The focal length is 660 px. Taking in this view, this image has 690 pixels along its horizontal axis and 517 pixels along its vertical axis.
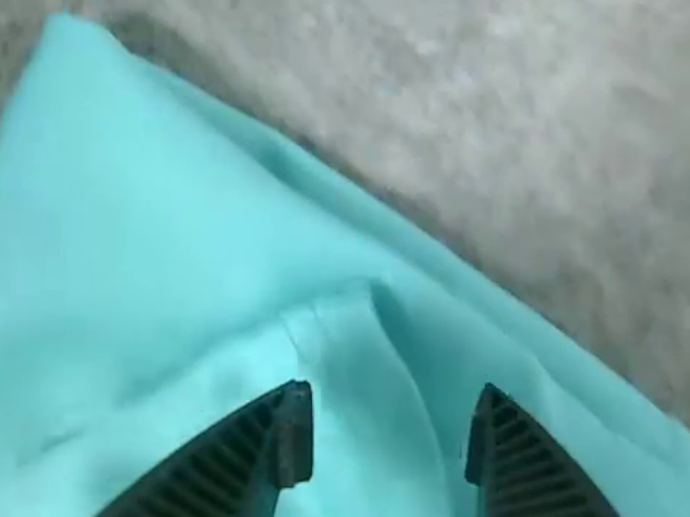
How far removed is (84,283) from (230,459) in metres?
0.06

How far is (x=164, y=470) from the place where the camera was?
100 millimetres

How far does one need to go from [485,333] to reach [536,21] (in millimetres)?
68

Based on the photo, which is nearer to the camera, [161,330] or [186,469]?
[186,469]

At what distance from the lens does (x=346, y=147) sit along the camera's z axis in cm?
15.0

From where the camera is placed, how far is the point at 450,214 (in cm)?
15.3

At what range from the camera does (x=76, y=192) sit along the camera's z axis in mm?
135

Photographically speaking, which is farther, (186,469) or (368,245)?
(368,245)

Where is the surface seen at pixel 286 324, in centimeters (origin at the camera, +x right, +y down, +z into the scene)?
(-1.2, 1.4, 13.7)

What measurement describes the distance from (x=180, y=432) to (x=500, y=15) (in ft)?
0.37

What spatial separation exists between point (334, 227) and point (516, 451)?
0.183 ft

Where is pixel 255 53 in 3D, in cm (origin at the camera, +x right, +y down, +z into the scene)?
(-1.9, -4.4, 14.6)

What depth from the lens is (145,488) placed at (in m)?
0.10

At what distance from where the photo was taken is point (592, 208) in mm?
153

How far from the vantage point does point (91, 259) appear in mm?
139

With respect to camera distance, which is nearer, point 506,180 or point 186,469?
point 186,469

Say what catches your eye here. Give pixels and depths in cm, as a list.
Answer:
- teal shirt [170, 265]: 13.8 cm

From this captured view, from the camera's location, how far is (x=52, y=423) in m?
0.14
